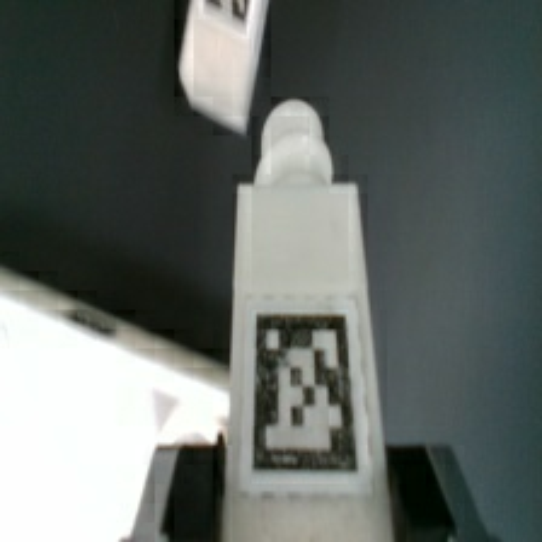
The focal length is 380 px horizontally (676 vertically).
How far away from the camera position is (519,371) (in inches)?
8.18

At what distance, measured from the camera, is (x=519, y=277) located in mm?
206

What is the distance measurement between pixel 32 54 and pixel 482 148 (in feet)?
0.749

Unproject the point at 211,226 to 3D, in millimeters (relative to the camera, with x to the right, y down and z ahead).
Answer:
(-32, -12, 193)

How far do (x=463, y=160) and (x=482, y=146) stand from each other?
0.037 ft

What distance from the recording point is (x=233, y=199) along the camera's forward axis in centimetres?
19.4

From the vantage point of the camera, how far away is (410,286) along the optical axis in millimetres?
202

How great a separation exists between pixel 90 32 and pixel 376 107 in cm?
14.4

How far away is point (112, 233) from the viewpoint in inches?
7.51

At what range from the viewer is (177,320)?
0.639ft

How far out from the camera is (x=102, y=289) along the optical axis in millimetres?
192

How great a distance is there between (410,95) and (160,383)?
152 mm

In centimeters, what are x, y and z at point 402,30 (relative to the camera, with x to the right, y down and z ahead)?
(6.6, -6.8, 19.7)

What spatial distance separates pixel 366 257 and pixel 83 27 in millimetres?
155

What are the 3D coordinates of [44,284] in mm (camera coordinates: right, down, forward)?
(-113, 5, 189)

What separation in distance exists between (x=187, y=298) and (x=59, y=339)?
62 mm

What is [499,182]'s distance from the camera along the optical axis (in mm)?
203

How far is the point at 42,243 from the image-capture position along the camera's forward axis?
0.189 meters
